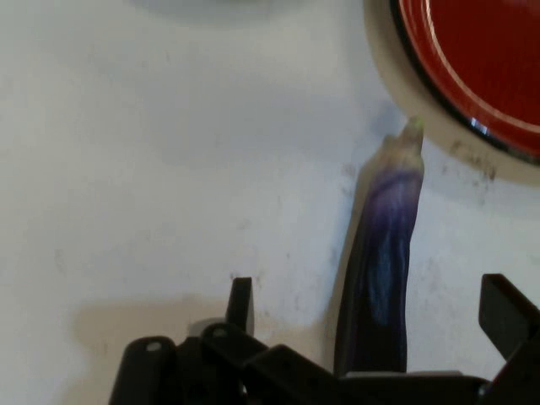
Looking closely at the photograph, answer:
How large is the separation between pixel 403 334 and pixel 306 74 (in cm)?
17.3

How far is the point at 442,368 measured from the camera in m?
0.31

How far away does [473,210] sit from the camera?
0.33 metres

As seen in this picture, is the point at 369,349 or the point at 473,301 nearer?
the point at 369,349

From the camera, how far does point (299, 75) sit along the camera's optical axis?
1.102 feet

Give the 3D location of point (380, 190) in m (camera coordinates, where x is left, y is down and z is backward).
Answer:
(-0.064, -0.007, -0.297)

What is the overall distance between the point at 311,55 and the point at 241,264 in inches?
5.70

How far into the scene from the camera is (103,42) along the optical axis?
338 mm

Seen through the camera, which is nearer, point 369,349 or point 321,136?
point 369,349

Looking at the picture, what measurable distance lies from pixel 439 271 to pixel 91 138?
236 mm

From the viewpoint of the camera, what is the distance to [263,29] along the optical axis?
340 millimetres

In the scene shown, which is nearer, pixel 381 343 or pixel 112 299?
pixel 381 343

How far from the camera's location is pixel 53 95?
333 mm

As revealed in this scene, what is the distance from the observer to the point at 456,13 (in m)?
0.33

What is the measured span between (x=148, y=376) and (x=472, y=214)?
0.27m

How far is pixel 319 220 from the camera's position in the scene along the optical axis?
32.5 centimetres

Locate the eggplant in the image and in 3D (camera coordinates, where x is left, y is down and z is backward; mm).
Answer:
(384, 261), at (-65, 34, -291)

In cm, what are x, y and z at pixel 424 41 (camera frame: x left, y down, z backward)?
(-9.5, -9.9, -31.7)
